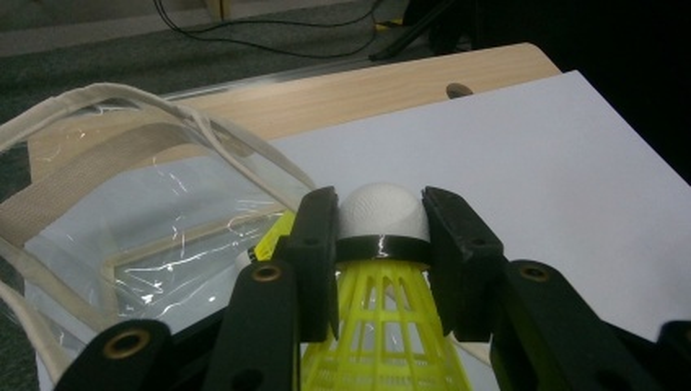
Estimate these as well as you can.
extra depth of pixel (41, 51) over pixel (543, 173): 72 centimetres.
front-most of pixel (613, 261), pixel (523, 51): Pixel (613, 261).
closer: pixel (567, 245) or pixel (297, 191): Pixel (297, 191).
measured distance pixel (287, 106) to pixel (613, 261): 45 centimetres.
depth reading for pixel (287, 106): 46 centimetres.
